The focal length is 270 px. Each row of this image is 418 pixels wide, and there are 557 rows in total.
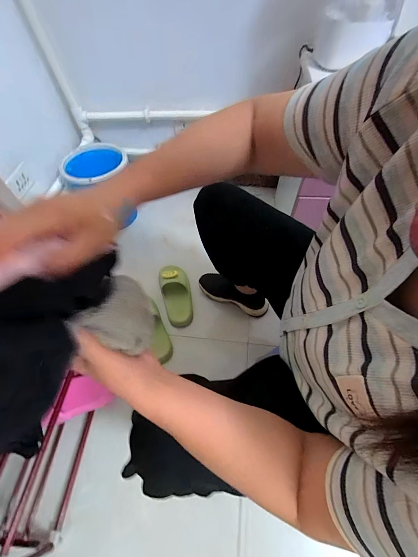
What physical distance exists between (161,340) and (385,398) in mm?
683

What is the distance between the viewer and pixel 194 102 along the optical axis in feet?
3.292

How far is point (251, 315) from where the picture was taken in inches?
34.66

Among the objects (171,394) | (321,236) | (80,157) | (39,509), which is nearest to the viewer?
(171,394)

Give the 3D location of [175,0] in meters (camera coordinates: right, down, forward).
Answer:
(-0.080, -0.657, 0.629)

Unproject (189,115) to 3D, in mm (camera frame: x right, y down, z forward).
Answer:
(-75, -628, 1027)

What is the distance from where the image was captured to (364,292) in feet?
0.761

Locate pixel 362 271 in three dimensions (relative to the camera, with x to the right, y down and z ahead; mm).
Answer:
(134, -6, 234)

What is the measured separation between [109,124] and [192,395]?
3.742 feet

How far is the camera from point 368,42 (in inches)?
26.56

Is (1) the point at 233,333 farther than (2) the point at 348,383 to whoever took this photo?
Yes

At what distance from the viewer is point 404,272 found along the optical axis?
19.7cm

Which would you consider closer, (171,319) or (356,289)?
(356,289)

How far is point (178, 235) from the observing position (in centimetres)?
106.8

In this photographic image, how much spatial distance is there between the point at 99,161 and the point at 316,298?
1023mm

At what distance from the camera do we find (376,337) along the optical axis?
0.713ft

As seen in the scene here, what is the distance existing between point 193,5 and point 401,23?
1.631ft

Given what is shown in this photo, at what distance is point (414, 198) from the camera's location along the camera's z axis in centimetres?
19.4

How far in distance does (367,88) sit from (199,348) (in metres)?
0.762

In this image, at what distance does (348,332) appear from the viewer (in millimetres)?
236

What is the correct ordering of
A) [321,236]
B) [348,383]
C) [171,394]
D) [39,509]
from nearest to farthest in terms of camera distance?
[348,383] → [171,394] → [321,236] → [39,509]

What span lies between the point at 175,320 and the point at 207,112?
2.641ft
